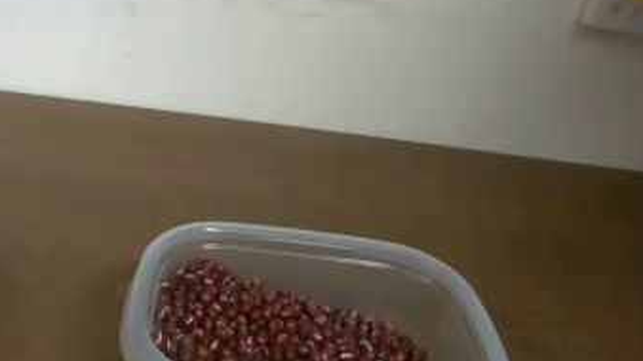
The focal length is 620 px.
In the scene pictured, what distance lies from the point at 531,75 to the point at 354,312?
0.40 meters

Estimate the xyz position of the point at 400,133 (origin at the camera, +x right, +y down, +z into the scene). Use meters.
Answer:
(0.078, -0.048, 0.653)

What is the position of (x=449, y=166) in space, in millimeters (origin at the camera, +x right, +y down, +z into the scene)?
(120, -13, 614)

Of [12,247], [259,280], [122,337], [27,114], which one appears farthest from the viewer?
[27,114]

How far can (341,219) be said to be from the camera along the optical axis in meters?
0.49

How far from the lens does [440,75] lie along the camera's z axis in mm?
626

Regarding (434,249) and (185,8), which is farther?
(185,8)

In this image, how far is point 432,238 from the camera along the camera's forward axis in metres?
0.49

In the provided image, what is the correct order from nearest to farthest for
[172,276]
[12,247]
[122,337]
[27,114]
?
1. [122,337]
2. [172,276]
3. [12,247]
4. [27,114]

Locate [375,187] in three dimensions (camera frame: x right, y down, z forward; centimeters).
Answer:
(4.5, 0.6, 54.9)

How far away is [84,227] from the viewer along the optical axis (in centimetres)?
40.8

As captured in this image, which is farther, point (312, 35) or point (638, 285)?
point (312, 35)

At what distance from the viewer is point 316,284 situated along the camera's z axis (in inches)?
12.89

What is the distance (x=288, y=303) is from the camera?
12.21 inches

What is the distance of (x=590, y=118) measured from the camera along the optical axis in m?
0.67

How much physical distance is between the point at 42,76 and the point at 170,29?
13.9cm

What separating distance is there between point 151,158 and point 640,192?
1.532ft

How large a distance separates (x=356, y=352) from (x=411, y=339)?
0.05m

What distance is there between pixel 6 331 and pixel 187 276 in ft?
0.36

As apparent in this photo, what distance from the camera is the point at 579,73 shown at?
0.64 m

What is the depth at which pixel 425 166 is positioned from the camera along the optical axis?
23.79 inches

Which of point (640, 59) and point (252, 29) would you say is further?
point (640, 59)

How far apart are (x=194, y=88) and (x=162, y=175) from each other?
14.5 cm
